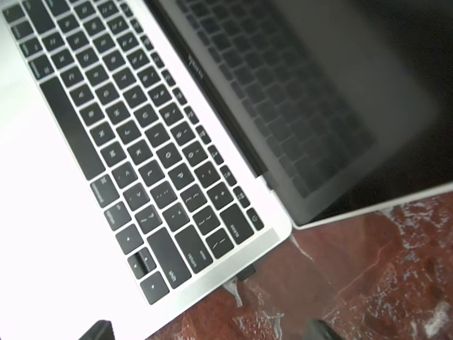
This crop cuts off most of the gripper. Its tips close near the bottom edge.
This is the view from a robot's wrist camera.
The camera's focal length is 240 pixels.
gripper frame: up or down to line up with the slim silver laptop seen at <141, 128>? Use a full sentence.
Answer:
For pointing at the slim silver laptop seen at <141, 128>, the required vertical shift in the gripper frame is up.
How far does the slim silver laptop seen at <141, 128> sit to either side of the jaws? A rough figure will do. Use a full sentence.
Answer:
To be in line with the slim silver laptop seen at <141, 128>, the fingertips should slide 0.06 meters to the left.
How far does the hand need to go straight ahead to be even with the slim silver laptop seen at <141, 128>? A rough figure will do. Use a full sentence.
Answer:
The fingertips would draw level with the slim silver laptop seen at <141, 128> after a forward move of 0.14 meters.
